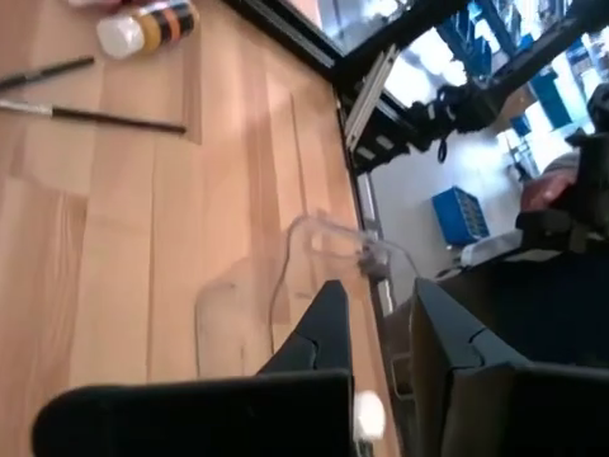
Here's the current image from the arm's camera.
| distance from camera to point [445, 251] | 2.992 meters |
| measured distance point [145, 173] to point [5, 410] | 0.172 meters |
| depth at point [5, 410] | 0.209 meters |
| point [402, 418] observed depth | 0.432 meters |
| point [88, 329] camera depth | 0.249 meters |
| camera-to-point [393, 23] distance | 0.540 meters |
